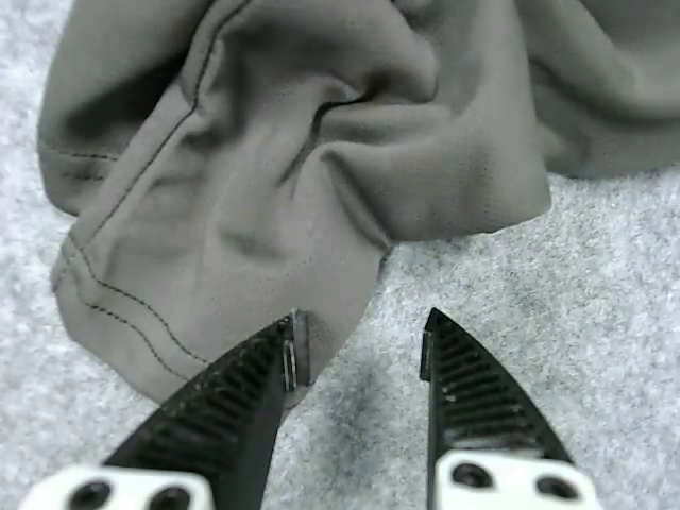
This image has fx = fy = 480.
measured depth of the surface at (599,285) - 15.0 centimeters.
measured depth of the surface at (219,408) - 9.3 centimeters.
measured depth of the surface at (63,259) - 12.7 centimeters.
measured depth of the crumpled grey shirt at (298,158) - 12.1 centimeters.
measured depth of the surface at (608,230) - 14.9 centimeters.
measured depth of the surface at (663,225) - 15.2 centimeters.
